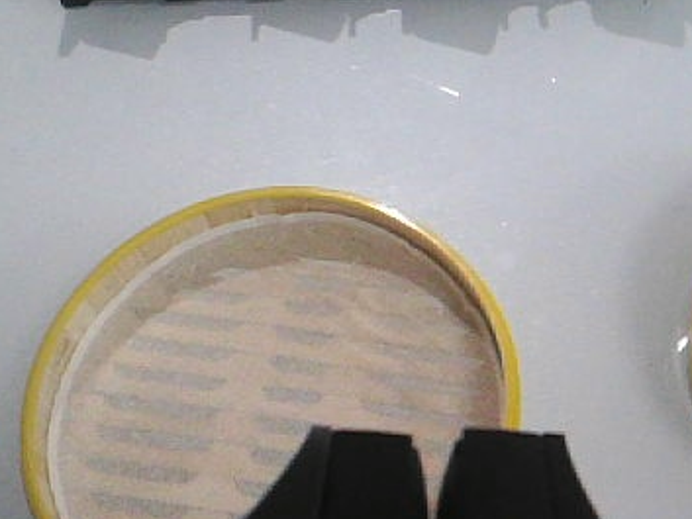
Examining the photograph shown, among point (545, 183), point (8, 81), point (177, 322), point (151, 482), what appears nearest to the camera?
point (151, 482)

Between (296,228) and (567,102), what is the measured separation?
0.630ft

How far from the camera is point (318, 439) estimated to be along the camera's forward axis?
0.111 meters

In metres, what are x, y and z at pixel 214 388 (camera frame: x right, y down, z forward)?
(-0.065, 0.065, 0.489)

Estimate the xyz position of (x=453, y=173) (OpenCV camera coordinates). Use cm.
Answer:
(6.3, -5.1, 56.0)

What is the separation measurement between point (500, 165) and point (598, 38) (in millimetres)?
115

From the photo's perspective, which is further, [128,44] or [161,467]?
[128,44]

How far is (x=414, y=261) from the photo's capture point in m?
0.480

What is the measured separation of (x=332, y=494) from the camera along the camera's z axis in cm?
10.0

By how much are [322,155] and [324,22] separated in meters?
0.104

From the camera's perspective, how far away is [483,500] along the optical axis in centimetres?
9.9

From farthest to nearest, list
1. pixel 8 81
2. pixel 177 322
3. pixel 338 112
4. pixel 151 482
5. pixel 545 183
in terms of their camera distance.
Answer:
pixel 8 81, pixel 338 112, pixel 545 183, pixel 177 322, pixel 151 482

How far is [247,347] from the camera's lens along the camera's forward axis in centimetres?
49.6

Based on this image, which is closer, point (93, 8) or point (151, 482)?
point (151, 482)

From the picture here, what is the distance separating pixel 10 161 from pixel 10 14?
4.71 inches

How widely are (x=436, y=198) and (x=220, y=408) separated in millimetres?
173

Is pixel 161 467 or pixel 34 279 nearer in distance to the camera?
pixel 161 467

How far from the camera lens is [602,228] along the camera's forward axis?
0.529 metres

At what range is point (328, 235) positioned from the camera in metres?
0.499

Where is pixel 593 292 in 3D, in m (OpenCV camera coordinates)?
(0.133, 0.018, 0.509)

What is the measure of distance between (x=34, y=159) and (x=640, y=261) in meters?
0.360

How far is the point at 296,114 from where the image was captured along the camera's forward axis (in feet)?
1.949

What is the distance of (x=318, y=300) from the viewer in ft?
1.632
